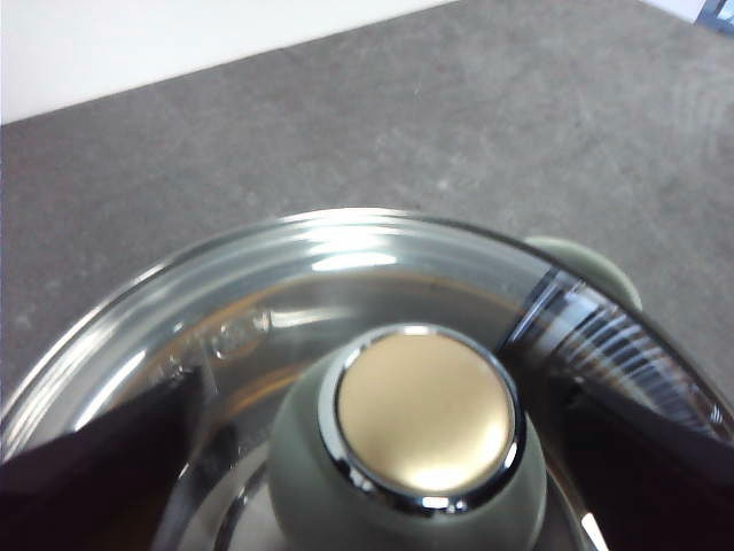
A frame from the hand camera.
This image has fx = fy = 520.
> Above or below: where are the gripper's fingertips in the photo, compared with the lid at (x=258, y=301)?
In the photo, the gripper's fingertips are below the lid at (x=258, y=301).
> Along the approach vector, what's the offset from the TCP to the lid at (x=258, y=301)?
Around 8.0 centimetres to go.
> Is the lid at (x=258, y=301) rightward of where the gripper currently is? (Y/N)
N
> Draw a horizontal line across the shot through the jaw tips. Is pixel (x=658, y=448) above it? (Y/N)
N.
